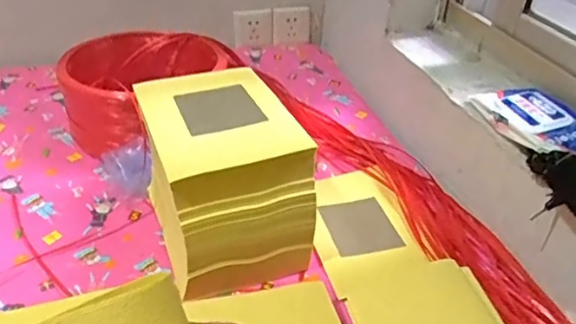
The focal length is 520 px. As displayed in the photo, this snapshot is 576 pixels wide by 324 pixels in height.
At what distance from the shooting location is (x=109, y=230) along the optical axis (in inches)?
27.31

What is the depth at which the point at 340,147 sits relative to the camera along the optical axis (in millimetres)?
838

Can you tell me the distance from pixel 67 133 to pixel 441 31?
0.673m

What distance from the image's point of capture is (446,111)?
0.752 m

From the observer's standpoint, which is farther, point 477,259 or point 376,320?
point 477,259

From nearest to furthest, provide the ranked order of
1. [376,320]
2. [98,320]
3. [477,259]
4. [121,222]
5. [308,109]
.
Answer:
1. [98,320]
2. [376,320]
3. [477,259]
4. [121,222]
5. [308,109]

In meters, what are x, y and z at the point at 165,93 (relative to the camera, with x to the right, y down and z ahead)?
(-0.155, -0.087, 0.660)

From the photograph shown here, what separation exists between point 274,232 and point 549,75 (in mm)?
428

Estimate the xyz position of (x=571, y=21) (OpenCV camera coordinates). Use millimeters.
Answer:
(494, -246, 911)

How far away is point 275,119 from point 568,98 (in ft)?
1.266

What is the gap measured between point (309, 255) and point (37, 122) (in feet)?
1.827

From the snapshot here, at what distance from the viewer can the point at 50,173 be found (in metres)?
0.791

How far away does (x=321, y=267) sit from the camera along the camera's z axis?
2.125 ft

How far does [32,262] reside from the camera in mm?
641

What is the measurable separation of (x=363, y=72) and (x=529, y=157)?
0.523 meters

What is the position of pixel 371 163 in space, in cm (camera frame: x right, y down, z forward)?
(12.8, 0.2, 79.9)

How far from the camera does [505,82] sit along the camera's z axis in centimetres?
77.2

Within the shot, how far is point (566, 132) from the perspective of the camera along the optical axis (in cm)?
60.4

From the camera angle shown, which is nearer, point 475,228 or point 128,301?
point 128,301

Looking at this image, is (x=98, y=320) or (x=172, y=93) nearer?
(x=98, y=320)

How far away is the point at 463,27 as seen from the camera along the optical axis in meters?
0.871

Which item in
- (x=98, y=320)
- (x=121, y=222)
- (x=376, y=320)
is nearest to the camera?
(x=98, y=320)

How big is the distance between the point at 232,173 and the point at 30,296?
0.287 metres
